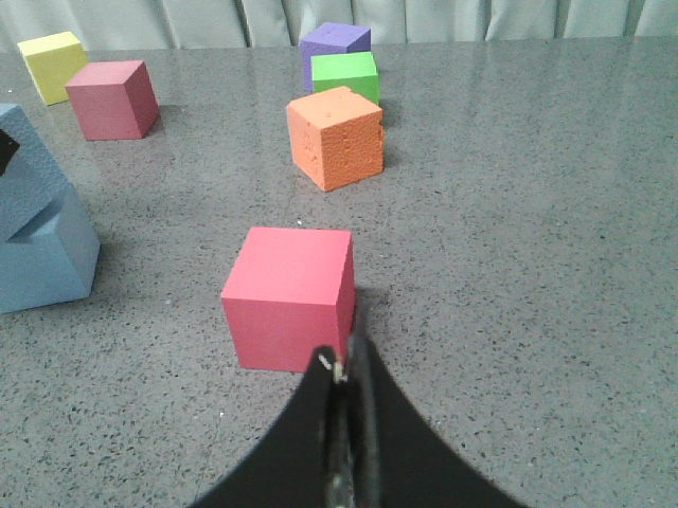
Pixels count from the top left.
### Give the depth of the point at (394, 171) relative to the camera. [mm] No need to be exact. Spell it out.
Four hundred sixty-four millimetres.

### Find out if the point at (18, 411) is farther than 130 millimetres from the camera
Yes.

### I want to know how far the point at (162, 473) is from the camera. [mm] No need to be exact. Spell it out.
Two hundred sixty-three millimetres.

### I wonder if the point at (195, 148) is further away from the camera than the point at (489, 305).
Yes.

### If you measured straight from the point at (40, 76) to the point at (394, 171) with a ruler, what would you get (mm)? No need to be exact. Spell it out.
Four hundred thirty-five millimetres.

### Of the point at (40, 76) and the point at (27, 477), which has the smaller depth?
The point at (27, 477).

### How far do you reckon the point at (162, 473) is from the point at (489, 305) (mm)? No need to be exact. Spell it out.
Two hundred thirteen millimetres.

